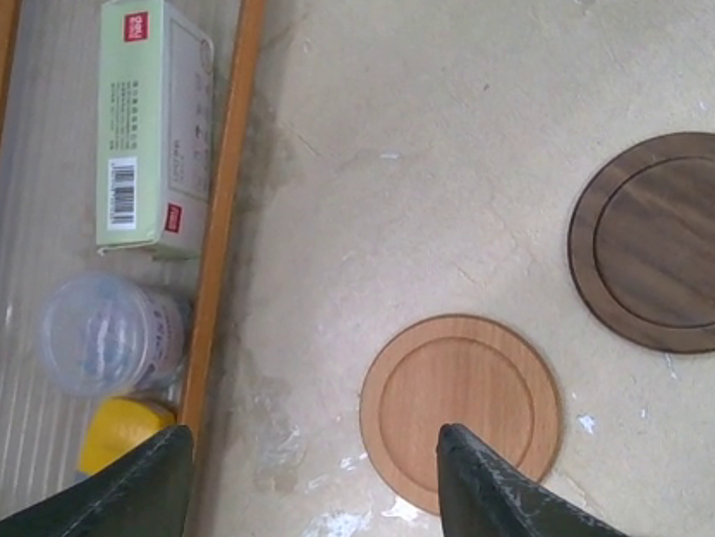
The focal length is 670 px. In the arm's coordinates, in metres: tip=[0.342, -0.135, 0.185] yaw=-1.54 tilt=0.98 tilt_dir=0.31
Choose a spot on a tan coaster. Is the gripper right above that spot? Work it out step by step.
Tan coaster: pixel (458, 367)
Spot straight below the gripper: (464, 413)
Gap right in the image ≈ -0.002 m
Gap up in the image ≈ 0.021 m
Image right, in the arm's axes = (cos(yaw), sin(yaw)) = (cos(-1.54), sin(-1.54)) = (0.031, -1.000)
Image up, in the arm's axes = (-sin(yaw), cos(yaw)) = (1.000, 0.031)
Move = gap right × image right + gap up × image up = -0.002 × (0.031, -1.000) + 0.021 × (1.000, 0.031) = (0.021, 0.003) m
New position = tip + move = (0.342, -0.135) + (0.021, 0.003) = (0.363, -0.132) m
Distance to move = √(0.021² + 0.003²) = 0.021 m
Lined up (within 0.02 m)? 0.021 ≥ 0.02, so no
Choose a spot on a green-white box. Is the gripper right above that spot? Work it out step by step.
Green-white box: pixel (157, 57)
Spot straight below the gripper: (464, 413)
Gap right in the image ≈ -0.121 m
Gap up in the image ≈ 0.158 m
Image right, in the arm's axes = (cos(yaw), sin(yaw)) = (cos(-1.54), sin(-1.54)) = (0.031, -1.000)
Image up, in the arm's axes = (-sin(yaw), cos(yaw)) = (1.000, 0.031)
Move = gap right × image right + gap up × image up = -0.121 × (0.031, -1.000) + 0.158 × (1.000, 0.031) = (0.154, 0.126) m
New position = tip + move = (0.342, -0.135) + (0.154, 0.126) = (0.496, -0.009) m
Distance to move = √(0.154² + 0.126²) = 0.199 m
Lined up (within 0.02 m)? 0.199 ≥ 0.02, so no
